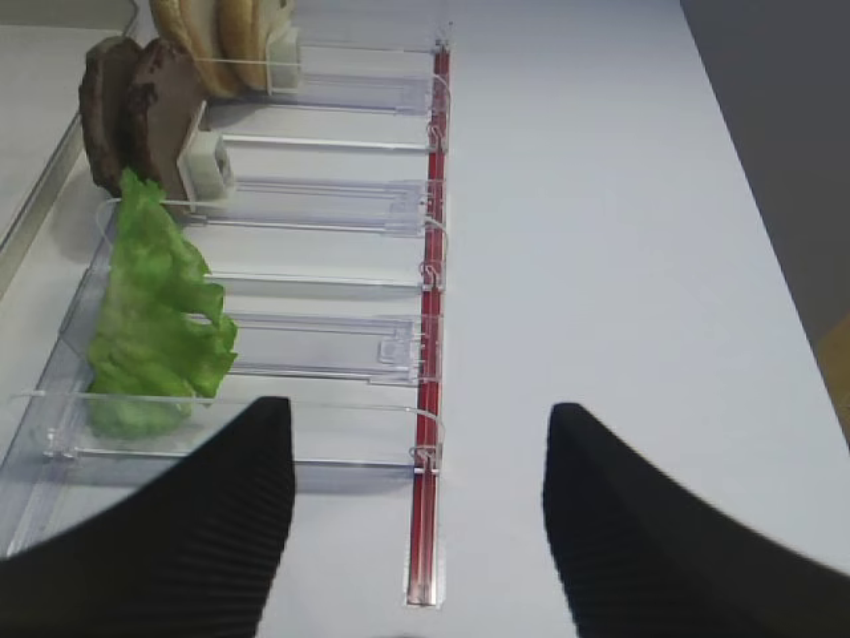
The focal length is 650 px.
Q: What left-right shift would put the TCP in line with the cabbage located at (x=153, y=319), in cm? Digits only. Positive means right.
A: -11.4
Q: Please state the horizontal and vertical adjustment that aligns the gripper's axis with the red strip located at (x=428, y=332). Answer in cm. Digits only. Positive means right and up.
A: 0.1, -7.6
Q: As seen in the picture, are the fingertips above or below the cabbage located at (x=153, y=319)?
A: below
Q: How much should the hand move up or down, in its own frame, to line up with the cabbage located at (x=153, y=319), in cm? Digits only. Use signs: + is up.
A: -4.0
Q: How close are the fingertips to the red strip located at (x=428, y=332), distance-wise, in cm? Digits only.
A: 22.4
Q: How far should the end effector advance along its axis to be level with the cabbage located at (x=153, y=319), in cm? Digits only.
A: 14.6
